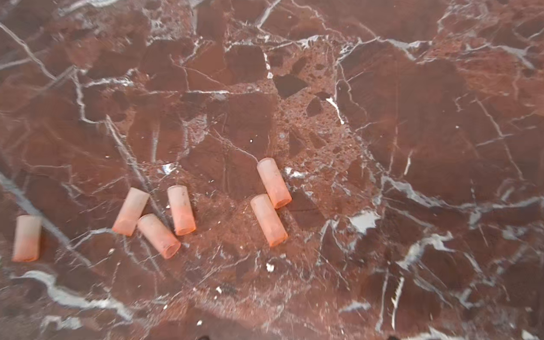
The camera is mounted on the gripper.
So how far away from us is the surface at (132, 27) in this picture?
33.4 cm.
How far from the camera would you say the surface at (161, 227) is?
24.1 cm.
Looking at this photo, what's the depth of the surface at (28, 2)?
39.1 cm.
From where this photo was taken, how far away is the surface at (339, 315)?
19.5 cm.
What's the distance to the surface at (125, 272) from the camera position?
24.4 cm.
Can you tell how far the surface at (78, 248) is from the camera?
26.2 cm.
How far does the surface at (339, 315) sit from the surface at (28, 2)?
48.9 cm.
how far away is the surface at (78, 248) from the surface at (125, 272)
5.2 cm.
